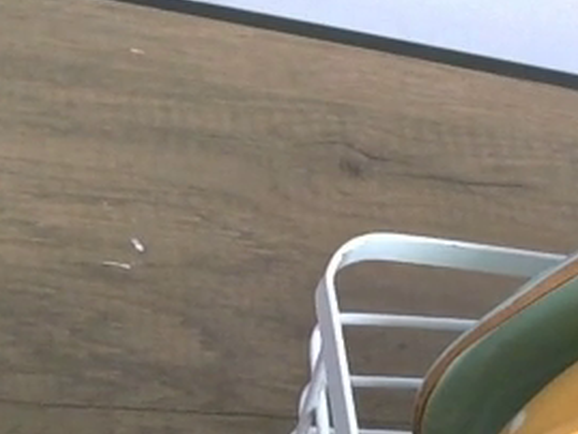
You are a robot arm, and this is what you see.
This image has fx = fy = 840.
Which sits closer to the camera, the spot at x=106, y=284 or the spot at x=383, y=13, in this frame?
The closer one is the spot at x=106, y=284.
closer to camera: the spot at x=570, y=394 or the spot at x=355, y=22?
It's the spot at x=570, y=394.
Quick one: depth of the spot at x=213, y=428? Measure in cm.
It's about 30.9 centimeters away.
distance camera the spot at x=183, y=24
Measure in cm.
Its depth is about 44.7 centimeters.
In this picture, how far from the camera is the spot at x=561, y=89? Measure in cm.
51.1 centimeters or so.
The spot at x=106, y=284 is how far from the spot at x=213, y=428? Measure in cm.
I get 7.3 centimeters.
